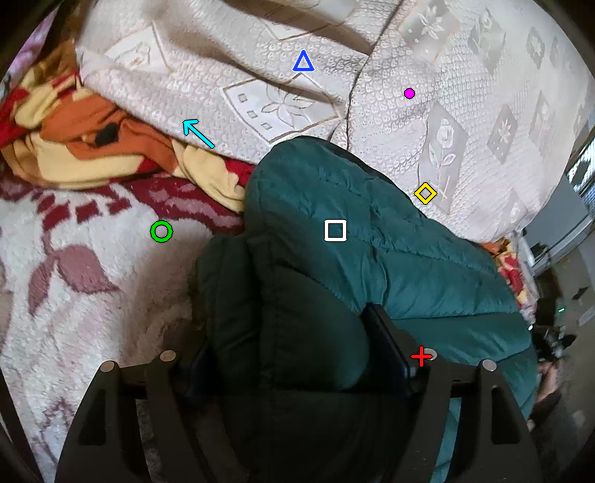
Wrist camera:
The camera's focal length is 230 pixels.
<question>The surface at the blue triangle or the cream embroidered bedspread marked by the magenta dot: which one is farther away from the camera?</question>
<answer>the cream embroidered bedspread marked by the magenta dot</answer>
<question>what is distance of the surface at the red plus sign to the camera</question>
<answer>69 mm</answer>
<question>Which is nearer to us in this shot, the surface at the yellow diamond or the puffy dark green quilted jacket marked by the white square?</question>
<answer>the puffy dark green quilted jacket marked by the white square</answer>
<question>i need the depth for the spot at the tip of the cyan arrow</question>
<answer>150 mm</answer>
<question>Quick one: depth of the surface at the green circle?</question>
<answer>133 mm</answer>
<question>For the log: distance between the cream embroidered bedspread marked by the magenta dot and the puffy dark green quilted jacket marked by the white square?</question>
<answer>276 mm</answer>
